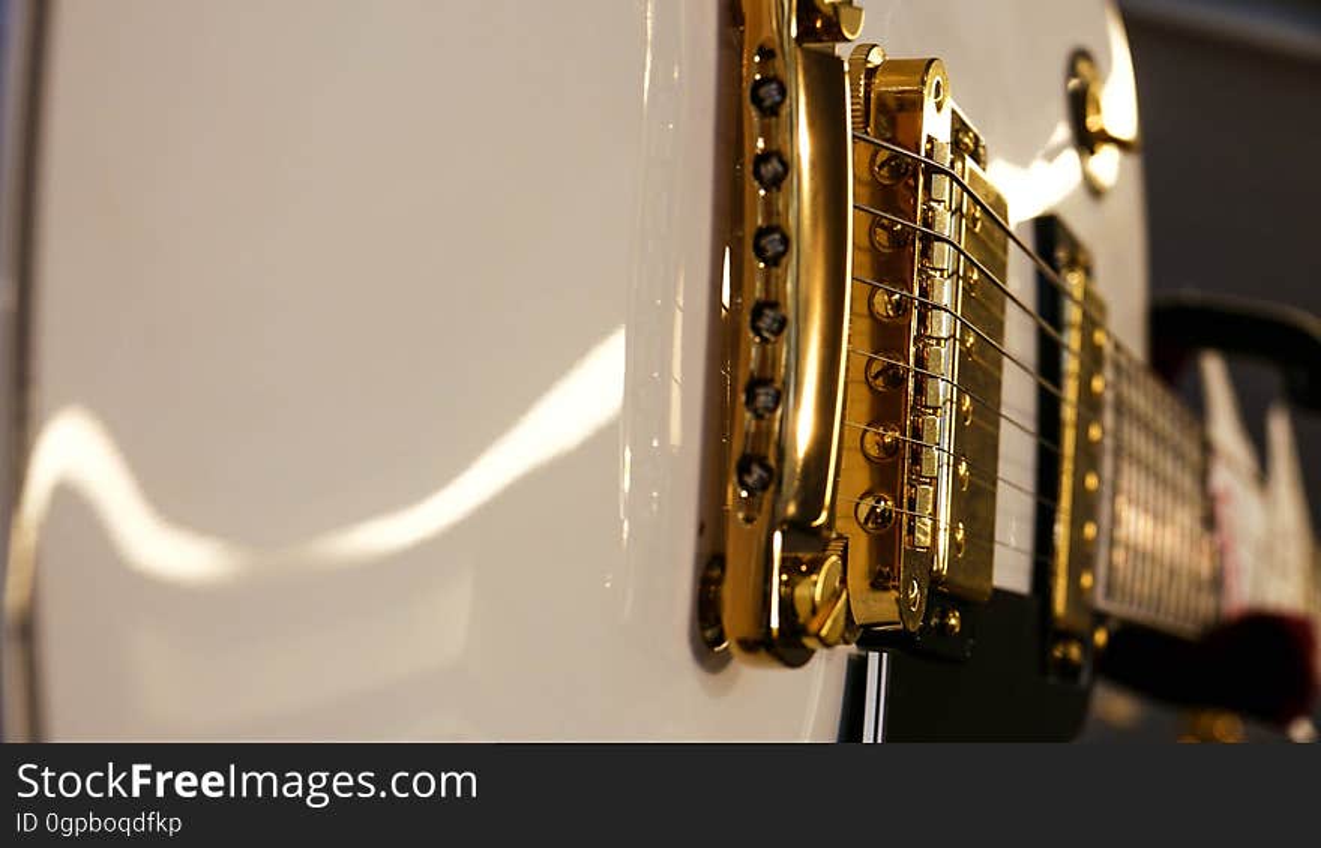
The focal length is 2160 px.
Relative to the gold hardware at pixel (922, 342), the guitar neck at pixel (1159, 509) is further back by nineteen centimetres.
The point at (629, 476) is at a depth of twenty-seven centimetres.
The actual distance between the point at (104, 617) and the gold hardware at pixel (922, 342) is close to thirteen centimetres.
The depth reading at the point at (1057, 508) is thirty-eight centimetres.
